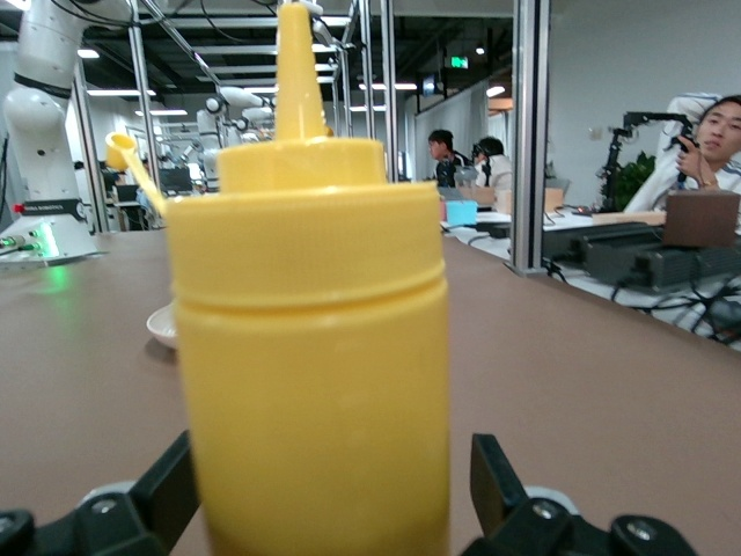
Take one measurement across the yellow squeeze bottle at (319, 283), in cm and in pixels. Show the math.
Actual span ≈ 5.5 cm
Edges: (175, 298), (442, 272)
Apparent span = √((442 - 175)² + (298 - 272)²) = 268 px
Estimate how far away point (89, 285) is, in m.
0.80
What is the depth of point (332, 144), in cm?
8.5
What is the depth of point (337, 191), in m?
0.08
